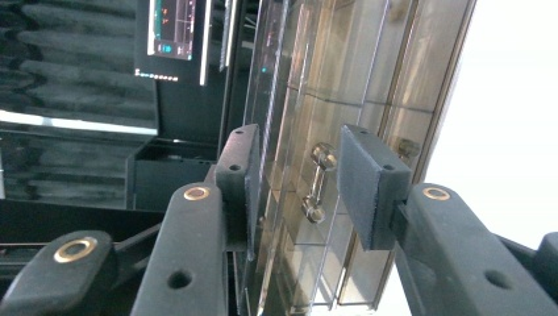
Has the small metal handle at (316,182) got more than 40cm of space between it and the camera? No
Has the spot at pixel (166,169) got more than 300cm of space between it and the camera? No
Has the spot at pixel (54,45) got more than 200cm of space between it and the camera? No
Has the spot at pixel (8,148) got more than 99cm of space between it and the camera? Yes
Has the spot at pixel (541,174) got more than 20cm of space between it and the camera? No
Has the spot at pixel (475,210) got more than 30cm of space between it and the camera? No
